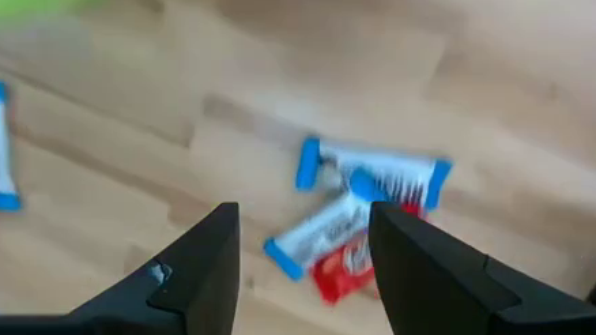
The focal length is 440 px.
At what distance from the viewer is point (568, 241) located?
0.289m

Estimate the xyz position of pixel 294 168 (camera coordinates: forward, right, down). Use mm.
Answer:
(296, -3, 0)

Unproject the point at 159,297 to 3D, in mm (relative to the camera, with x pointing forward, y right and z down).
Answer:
(60, -19, 18)

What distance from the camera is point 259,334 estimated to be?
33.7 cm

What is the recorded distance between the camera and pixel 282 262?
12.14 inches

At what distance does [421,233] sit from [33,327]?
2.82 inches

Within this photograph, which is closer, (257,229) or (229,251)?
(229,251)

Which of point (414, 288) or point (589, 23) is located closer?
point (414, 288)

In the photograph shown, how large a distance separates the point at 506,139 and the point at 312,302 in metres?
0.170

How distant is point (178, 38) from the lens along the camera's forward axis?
0.919 ft

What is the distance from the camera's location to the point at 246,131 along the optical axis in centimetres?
29.3

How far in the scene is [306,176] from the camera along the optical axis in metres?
0.289

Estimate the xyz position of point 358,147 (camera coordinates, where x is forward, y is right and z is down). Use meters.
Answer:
(0.287, 0.038, -0.013)

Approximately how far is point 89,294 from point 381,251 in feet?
1.039

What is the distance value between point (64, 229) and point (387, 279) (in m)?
0.306

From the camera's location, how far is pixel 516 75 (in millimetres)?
265

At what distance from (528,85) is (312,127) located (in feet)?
0.428

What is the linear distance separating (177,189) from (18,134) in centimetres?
12.6

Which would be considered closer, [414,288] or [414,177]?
[414,288]

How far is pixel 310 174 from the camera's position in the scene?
289 mm

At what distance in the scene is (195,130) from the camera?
0.973 ft

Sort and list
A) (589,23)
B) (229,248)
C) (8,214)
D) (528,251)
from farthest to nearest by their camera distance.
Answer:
(8,214) → (528,251) → (589,23) → (229,248)

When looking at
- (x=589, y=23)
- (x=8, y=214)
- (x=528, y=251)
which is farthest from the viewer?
(x=8, y=214)
